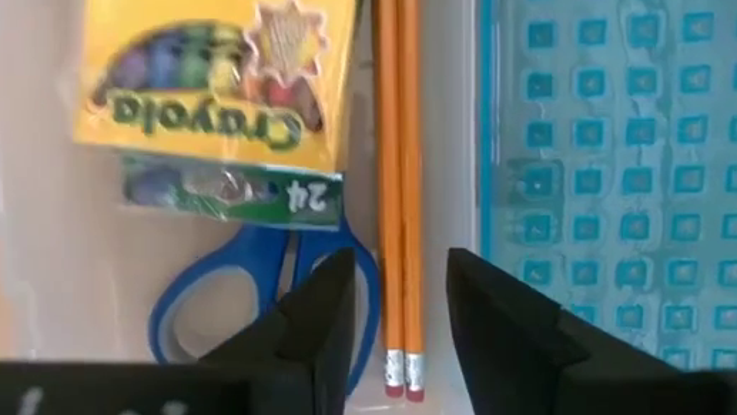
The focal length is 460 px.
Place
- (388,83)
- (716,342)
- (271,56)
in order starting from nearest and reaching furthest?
(271,56) → (388,83) → (716,342)

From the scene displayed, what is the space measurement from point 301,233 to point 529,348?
0.096 meters

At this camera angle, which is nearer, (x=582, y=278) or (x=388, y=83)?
(x=388, y=83)

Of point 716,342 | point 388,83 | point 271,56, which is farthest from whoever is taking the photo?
point 716,342

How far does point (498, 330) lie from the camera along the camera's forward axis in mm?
77

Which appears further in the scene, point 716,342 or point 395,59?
point 716,342

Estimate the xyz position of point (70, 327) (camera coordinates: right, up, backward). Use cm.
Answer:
(-10.6, -4.3, -16.0)

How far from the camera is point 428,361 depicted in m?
0.177

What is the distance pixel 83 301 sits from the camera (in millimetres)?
159

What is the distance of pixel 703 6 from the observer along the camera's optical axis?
0.510ft

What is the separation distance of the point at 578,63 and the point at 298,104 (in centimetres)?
10.2

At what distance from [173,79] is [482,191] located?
10.7cm

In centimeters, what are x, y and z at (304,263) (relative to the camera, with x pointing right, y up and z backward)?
(-2.1, -1.8, -15.3)

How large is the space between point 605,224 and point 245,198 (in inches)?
4.95

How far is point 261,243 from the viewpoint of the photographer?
0.152 metres

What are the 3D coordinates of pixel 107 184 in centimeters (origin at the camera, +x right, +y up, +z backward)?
(-8.8, 0.8, -15.2)

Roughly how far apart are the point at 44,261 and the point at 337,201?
106mm

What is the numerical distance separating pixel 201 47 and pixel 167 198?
5.3 centimetres

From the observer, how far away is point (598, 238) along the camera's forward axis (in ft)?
0.552

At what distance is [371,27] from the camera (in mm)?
150

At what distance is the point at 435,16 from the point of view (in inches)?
5.79

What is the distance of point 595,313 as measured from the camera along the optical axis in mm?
170
